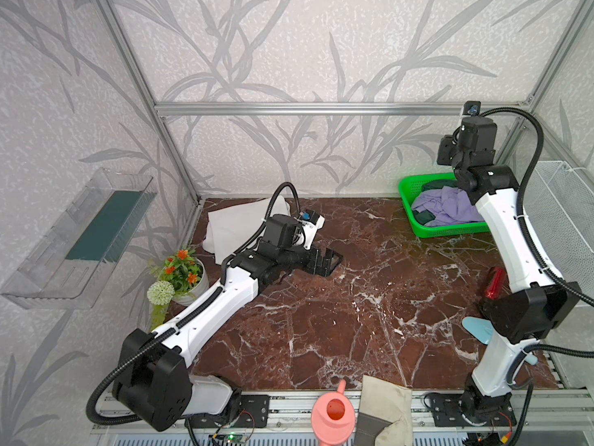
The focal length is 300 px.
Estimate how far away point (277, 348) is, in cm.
85.7
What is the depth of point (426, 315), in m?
0.92
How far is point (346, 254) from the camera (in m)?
1.08
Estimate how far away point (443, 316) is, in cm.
91.7
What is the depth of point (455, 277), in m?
1.01
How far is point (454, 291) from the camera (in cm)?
97.0
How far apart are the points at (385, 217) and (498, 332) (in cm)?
67.7
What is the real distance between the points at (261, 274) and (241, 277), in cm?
3.5
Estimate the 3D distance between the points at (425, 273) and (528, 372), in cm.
37.6
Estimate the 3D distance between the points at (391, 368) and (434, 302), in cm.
25.6
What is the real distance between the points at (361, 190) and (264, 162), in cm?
41.2
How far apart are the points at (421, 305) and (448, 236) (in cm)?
30.4
